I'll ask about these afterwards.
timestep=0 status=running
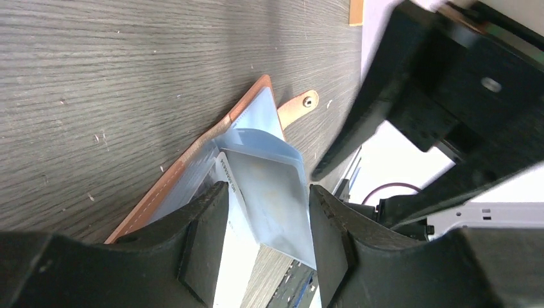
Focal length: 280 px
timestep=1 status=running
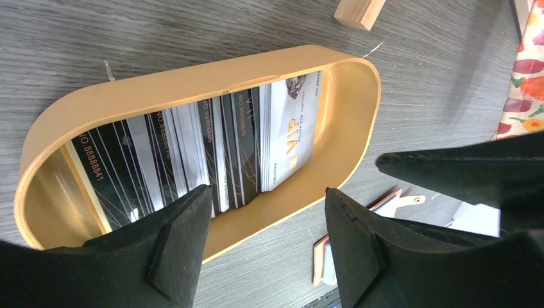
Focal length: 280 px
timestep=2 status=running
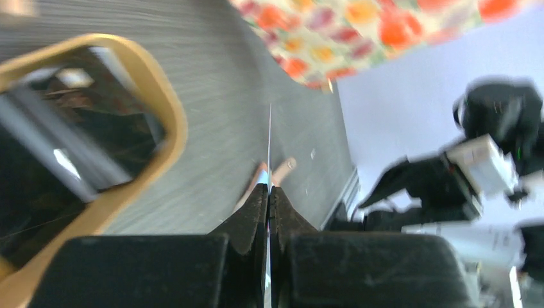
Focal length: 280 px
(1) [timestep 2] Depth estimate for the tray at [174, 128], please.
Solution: 23.2 cm
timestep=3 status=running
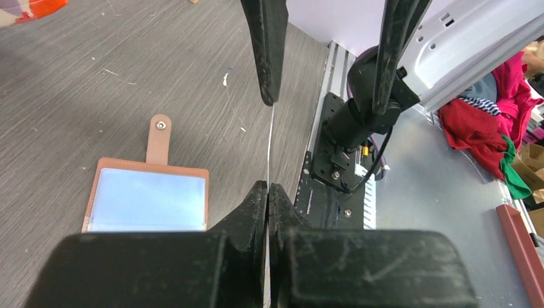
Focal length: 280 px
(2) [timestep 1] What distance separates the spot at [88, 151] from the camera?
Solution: 11.1 cm
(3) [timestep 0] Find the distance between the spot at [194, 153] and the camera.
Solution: 14.9 cm
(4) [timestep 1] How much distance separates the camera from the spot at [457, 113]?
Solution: 39.3 cm
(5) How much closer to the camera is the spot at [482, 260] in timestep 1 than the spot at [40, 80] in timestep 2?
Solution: 12.1 cm
